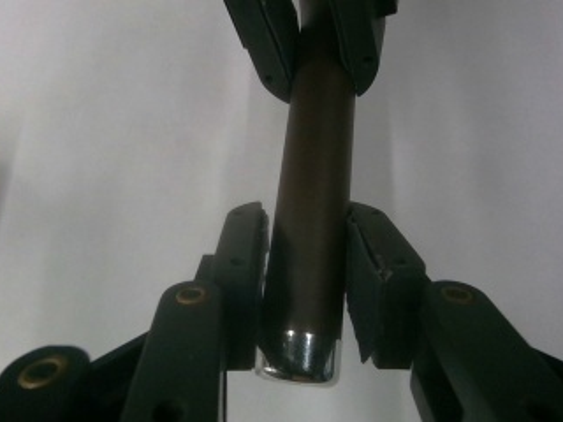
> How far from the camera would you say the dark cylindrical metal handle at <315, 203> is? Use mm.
89
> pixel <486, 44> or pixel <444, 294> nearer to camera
pixel <444, 294>
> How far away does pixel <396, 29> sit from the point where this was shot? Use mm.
179
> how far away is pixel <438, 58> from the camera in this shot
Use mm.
171
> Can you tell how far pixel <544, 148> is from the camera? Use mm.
151
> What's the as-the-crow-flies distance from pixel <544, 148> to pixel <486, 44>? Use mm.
53
